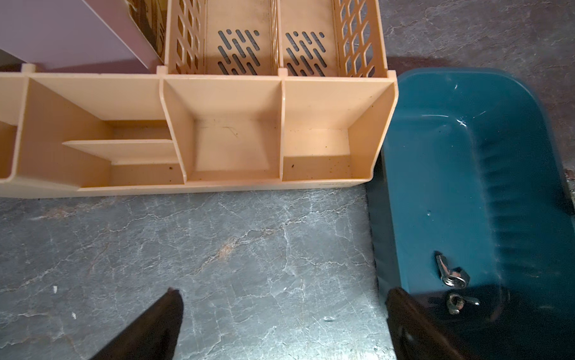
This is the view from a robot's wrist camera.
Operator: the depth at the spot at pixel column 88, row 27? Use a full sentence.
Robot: Looking through the camera, the spot at pixel column 88, row 27 is about 0.119 m away.
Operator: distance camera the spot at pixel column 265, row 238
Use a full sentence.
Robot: The z-distance from the camera to the spot at pixel column 265, row 238 is 0.222 m.
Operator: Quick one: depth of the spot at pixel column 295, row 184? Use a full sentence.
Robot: From the lens, the spot at pixel column 295, row 184 is about 0.195 m away.
